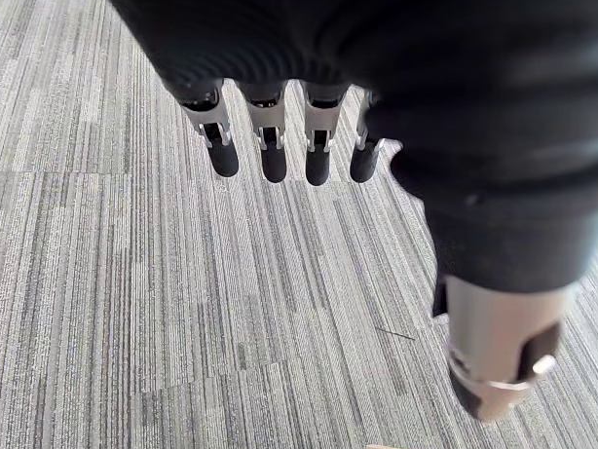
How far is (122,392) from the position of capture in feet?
1.62

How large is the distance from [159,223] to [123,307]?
0.19m

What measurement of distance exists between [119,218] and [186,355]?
1.056 feet

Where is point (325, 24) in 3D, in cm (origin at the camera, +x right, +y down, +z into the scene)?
(0.5, -3.5, 5.3)

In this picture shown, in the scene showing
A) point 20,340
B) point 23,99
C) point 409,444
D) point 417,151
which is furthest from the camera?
point 23,99

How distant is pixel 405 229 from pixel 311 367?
523 mm

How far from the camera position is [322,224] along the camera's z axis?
81.8 cm

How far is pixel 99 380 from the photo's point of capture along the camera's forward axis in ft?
1.61

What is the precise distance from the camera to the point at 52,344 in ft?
1.62

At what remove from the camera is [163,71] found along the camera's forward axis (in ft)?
0.28

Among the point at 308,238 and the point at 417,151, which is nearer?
the point at 417,151

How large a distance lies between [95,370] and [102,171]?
417 millimetres

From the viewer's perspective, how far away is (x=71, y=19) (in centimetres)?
88.6

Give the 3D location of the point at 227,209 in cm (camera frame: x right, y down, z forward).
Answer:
(-17.7, -3.6, 73.7)

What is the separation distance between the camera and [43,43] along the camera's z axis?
806mm

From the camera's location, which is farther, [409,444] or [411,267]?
[411,267]

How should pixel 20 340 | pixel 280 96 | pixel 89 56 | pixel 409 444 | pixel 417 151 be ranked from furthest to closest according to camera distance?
pixel 89 56 → pixel 409 444 → pixel 20 340 → pixel 280 96 → pixel 417 151

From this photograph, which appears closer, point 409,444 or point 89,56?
point 409,444

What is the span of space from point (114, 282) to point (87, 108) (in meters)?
0.46

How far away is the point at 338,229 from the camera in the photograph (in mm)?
827

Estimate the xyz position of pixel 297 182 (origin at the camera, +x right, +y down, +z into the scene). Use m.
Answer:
(-0.003, -0.123, 0.863)

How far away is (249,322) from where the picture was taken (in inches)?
24.38

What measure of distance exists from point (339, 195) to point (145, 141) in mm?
540
